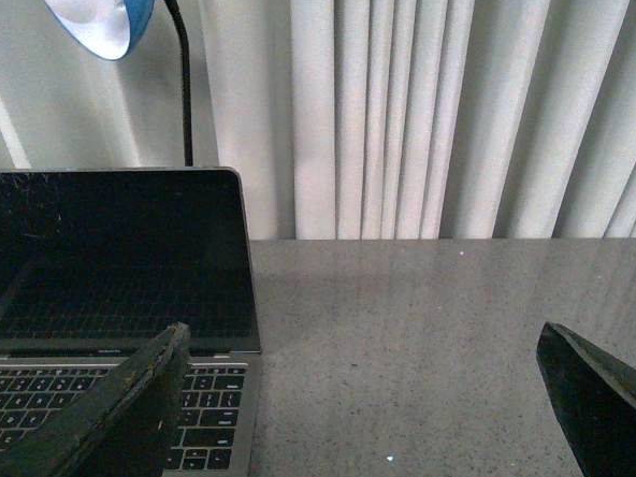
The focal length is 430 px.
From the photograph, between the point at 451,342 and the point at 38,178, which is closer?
the point at 38,178

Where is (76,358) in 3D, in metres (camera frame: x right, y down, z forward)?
(-0.246, 0.122, 0.434)

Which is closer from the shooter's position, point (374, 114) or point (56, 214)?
point (56, 214)

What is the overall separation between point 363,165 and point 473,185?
6.61 inches

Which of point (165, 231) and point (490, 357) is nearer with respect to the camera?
point (165, 231)

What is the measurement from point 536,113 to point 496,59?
10.7 cm

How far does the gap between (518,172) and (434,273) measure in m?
0.21

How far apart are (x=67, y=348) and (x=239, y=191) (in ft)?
0.88

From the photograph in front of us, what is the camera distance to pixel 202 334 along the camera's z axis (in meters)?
0.42

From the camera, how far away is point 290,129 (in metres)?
0.58

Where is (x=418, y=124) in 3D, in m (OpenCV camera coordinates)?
(0.127, -0.145, 0.540)

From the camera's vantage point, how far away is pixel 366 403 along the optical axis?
38.9cm

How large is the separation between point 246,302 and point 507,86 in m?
0.41

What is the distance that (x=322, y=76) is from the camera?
0.50 metres

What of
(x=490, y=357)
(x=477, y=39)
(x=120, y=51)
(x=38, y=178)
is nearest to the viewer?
(x=38, y=178)

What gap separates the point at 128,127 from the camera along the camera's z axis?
1.793 ft

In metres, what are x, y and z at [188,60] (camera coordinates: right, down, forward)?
(-0.139, -0.191, 0.457)

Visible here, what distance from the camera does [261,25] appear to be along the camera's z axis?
497 millimetres

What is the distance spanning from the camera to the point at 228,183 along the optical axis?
31.8cm

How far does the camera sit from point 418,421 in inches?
14.61

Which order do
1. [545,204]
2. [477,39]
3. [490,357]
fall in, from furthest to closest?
[545,204] > [477,39] > [490,357]

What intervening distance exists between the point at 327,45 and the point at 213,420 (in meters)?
0.40

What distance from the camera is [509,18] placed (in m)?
0.49
